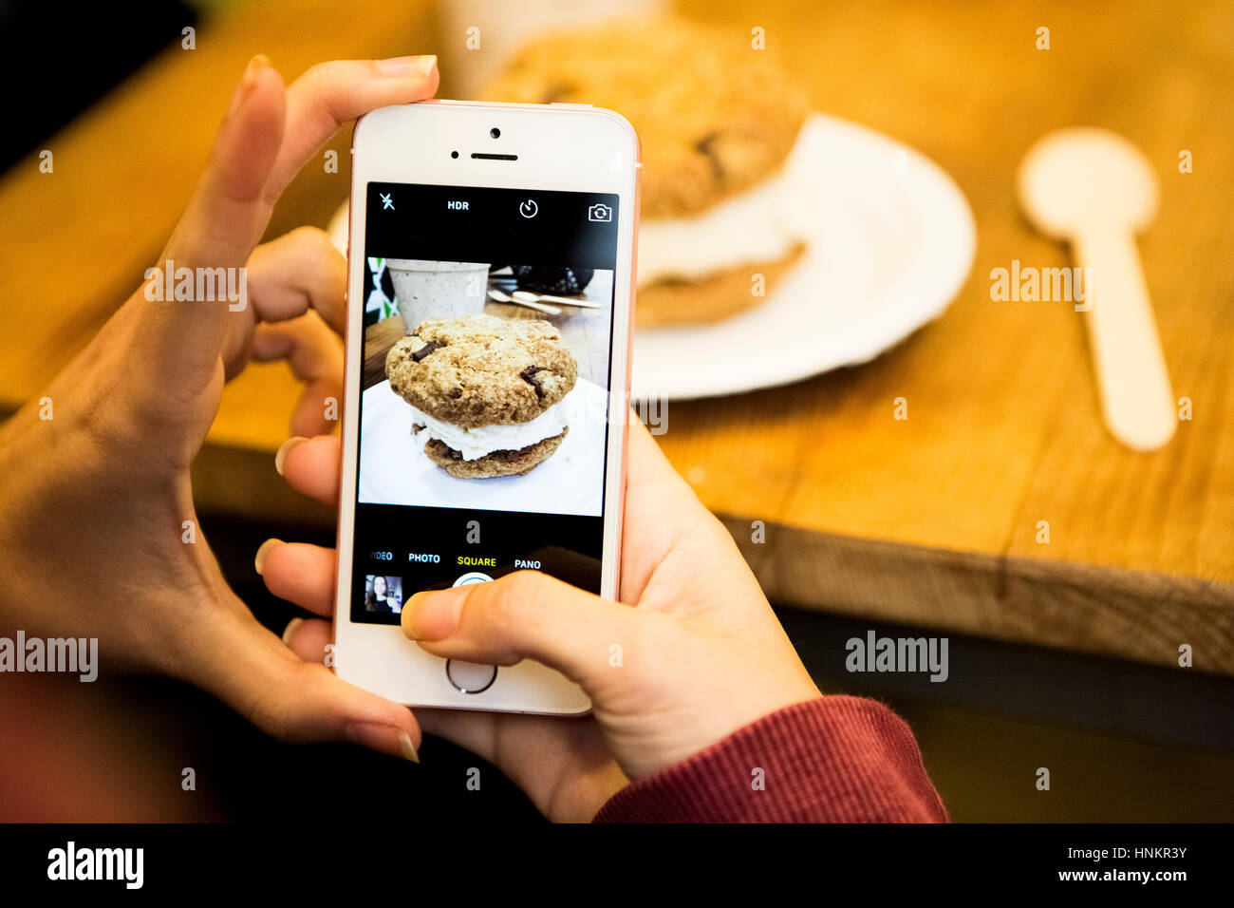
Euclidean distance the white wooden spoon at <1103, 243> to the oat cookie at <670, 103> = 0.13m
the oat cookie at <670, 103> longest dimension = 0.08m
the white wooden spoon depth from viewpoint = 0.42m
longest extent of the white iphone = 0.13m
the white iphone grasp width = 0.06m
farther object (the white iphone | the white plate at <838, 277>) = the white plate
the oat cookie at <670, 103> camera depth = 0.40m
